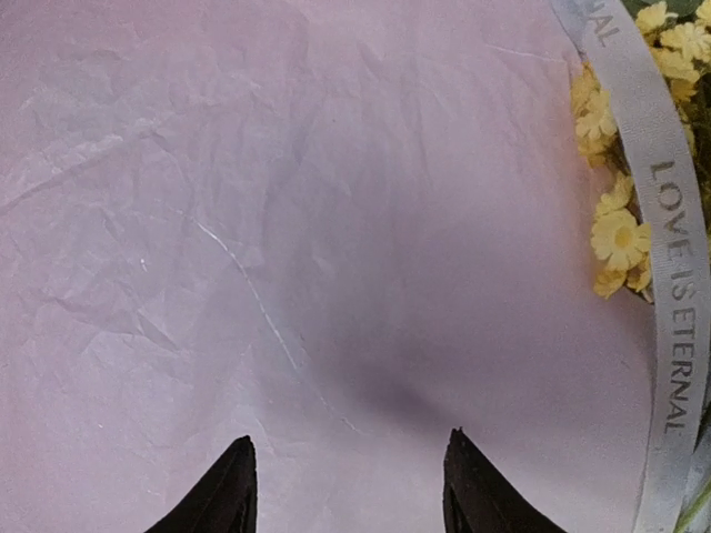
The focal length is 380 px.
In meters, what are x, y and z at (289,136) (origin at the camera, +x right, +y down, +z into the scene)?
(-0.023, -0.051, 0.146)

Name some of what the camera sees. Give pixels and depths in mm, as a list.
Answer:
- ribbon (668, 278): 105 mm

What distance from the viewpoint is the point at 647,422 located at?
123 mm

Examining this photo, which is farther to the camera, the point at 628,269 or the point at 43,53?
the point at 43,53

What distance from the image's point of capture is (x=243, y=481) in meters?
0.080

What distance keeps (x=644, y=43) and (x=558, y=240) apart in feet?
0.275

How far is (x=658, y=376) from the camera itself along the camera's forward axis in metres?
0.122

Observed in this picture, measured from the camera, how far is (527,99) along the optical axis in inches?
5.37

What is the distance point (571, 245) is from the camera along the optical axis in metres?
0.132

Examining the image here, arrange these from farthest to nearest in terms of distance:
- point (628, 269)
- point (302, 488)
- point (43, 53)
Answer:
point (43, 53) > point (302, 488) > point (628, 269)

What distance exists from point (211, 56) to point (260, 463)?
0.181 meters

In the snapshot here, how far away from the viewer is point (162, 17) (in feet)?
0.526

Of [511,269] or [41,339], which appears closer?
[511,269]

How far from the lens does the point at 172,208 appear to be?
0.492 ft

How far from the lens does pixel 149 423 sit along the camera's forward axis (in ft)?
0.480

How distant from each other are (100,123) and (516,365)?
0.220 meters

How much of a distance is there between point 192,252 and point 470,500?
132mm

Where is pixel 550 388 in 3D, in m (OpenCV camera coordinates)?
(0.080, 0.049, 0.130)
